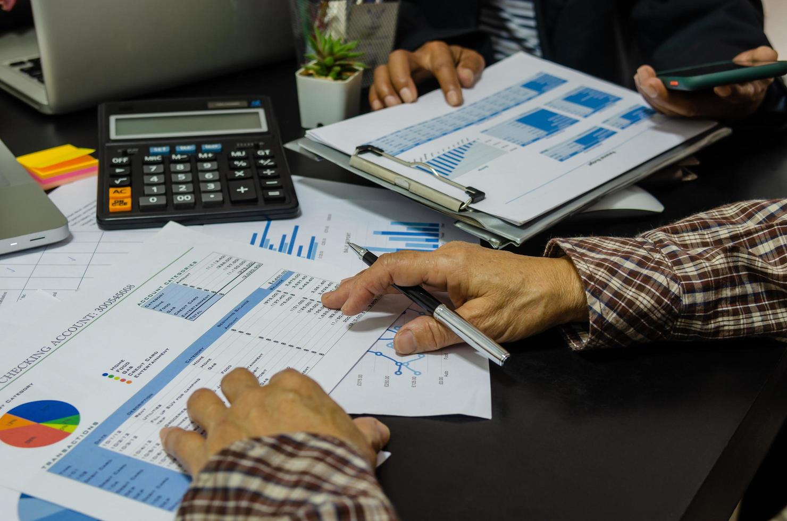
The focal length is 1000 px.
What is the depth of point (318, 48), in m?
0.848
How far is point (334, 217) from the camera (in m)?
0.769
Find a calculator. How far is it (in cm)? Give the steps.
Pixel: (190, 163)
Opposite edges: (99, 163), (286, 163)
Size in pixels = 286 - 99 = 187 px
True size ≈ 14.6 cm
Depth = focal length * true size / size in pixels = 1000 * 14.6 / 187 = 78.1 cm
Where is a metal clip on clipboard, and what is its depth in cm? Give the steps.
Pixel: (412, 183)
Opposite edges: (352, 154), (482, 200)
Size in pixels = sqrt((482 - 352)^2 + (200 - 154)^2) = 138 px
True size ≈ 10.1 cm
Depth = focal length * true size / size in pixels = 1000 * 10.1 / 138 = 73.2 cm
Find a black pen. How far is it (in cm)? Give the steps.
Pixel: (444, 314)
Opposite edges: (347, 244), (504, 360)
Size in pixels = sqrt((504 - 347)^2 + (360 - 244)^2) = 195 px
True size ≈ 12.2 cm
Depth = focal length * true size / size in pixels = 1000 * 12.2 / 195 = 62.6 cm
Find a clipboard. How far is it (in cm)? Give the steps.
Pixel: (485, 219)
Opposite edges: (290, 147), (730, 131)
Size in pixels = sqrt((730 - 290)^2 + (147 - 131)^2) = 440 px
True size ≈ 32.6 cm
Depth = focal length * true size / size in pixels = 1000 * 32.6 / 440 = 74.1 cm
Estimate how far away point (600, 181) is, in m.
0.759
